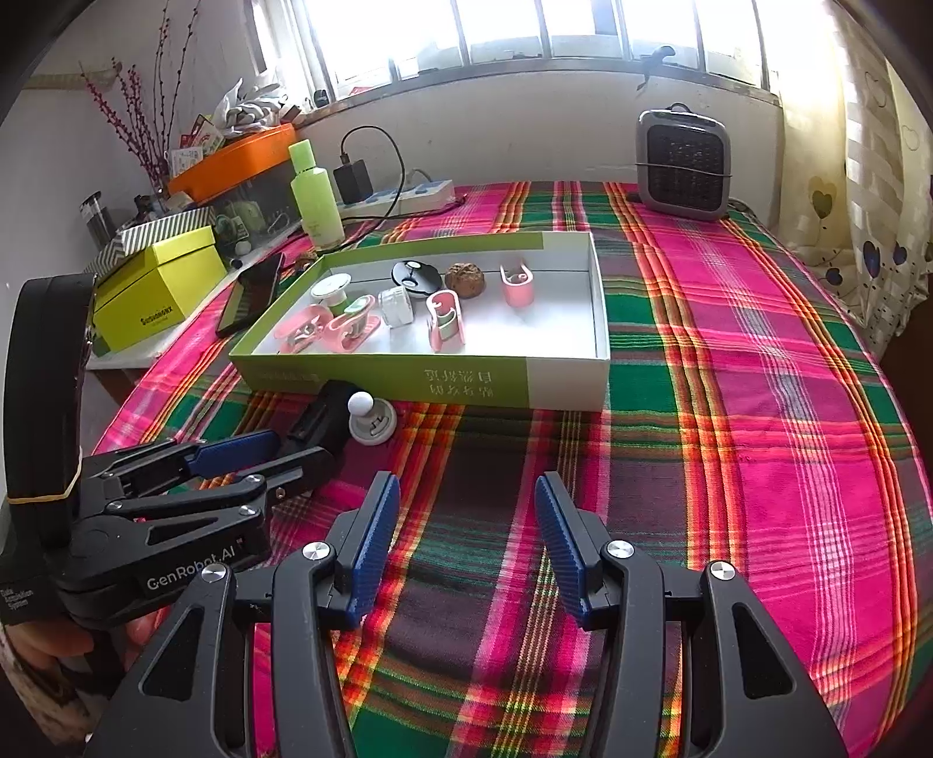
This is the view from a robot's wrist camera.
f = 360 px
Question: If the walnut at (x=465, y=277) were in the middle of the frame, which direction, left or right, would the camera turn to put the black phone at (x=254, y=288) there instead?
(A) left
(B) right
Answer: A

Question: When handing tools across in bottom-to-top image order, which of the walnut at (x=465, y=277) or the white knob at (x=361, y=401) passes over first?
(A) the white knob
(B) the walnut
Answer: A

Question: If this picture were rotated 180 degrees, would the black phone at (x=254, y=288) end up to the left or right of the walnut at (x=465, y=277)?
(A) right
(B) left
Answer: A

